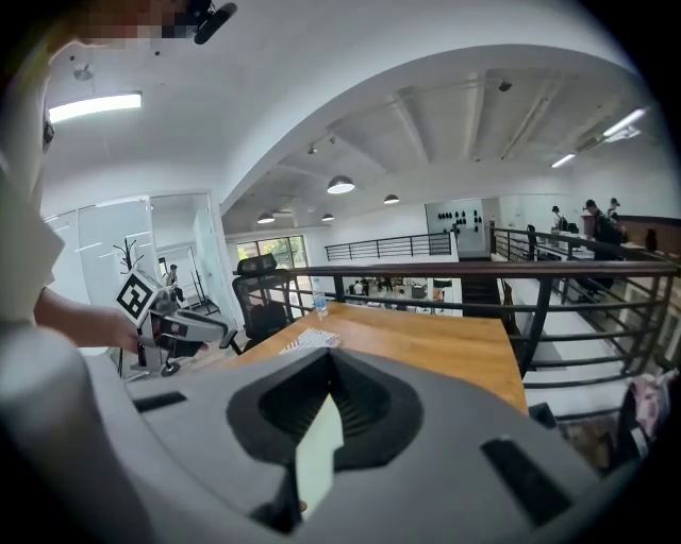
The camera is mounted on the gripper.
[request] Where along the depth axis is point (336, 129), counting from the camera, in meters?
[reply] 2.85 meters
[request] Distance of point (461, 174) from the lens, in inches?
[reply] 166 inches
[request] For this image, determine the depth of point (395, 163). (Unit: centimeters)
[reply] 460 centimeters
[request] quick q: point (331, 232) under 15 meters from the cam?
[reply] yes
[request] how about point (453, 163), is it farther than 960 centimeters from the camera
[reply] no
